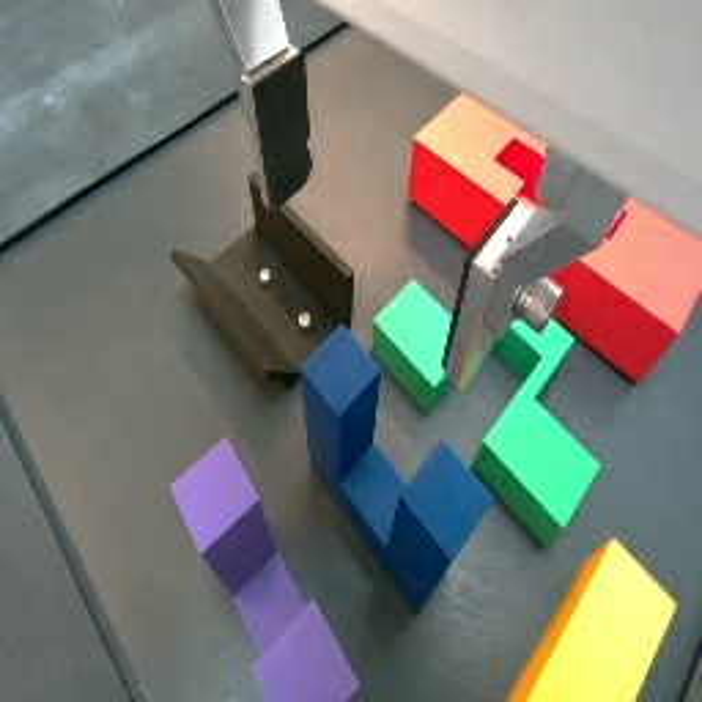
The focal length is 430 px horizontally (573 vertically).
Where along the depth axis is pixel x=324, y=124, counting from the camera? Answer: Roughly 469 millimetres
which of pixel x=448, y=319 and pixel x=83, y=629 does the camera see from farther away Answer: Pixel x=448, y=319
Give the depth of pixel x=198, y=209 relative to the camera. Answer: Roughly 412 millimetres
